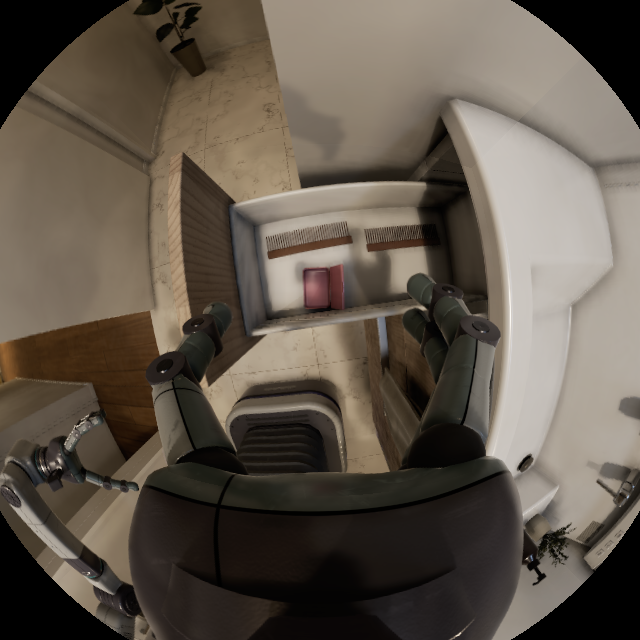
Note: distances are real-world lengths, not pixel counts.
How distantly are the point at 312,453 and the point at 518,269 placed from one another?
71.0cm

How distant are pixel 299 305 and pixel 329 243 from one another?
0.12 meters

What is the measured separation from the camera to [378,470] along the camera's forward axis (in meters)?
1.09

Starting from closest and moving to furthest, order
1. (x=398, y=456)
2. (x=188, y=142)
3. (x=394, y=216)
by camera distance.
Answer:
(x=394, y=216), (x=398, y=456), (x=188, y=142)

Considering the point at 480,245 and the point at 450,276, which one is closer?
the point at 480,245

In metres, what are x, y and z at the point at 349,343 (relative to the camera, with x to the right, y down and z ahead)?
(0.130, 0.104, 0.983)

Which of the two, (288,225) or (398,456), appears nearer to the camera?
(288,225)

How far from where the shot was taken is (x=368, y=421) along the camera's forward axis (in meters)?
1.04

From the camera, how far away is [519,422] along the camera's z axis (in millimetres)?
254

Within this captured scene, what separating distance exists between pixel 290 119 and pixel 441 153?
17.9 cm

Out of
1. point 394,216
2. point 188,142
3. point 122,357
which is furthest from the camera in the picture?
point 122,357

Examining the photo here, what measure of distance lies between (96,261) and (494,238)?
3.723 ft

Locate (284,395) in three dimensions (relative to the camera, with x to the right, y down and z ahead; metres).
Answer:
(-0.140, 0.297, 0.843)

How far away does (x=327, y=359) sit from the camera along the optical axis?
0.99 meters

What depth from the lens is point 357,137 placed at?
0.622ft

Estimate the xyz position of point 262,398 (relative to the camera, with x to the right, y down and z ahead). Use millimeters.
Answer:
(-227, 310, 830)

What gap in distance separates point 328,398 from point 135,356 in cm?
113.9

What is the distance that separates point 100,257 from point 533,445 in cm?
148.8

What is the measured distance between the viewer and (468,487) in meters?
0.02

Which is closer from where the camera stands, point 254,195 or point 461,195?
point 461,195

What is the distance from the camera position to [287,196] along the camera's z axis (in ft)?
0.89

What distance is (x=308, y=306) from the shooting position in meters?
0.39

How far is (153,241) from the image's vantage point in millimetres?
912
